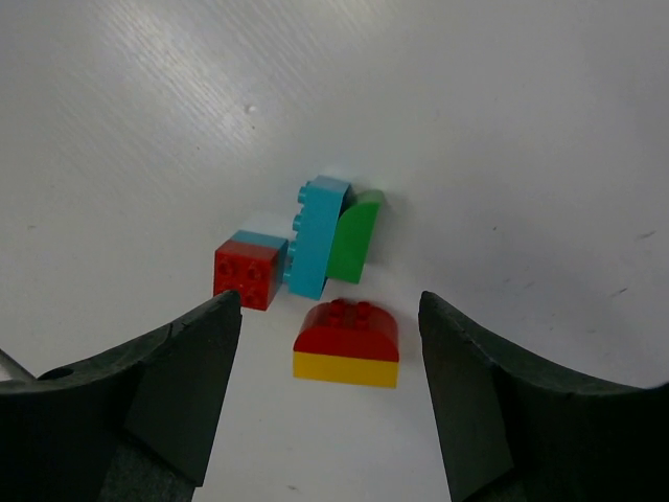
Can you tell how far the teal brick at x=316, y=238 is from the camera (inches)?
Estimated at 8.6 inches.
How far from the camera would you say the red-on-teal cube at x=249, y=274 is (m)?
Close to 0.224 metres.
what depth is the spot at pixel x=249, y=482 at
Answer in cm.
That's 33.4 centimetres.
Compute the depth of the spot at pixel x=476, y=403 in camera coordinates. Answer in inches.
Close to 3.3 inches.
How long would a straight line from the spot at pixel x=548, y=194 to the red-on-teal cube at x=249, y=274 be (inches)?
Roughly 6.7 inches.
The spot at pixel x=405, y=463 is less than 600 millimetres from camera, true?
yes
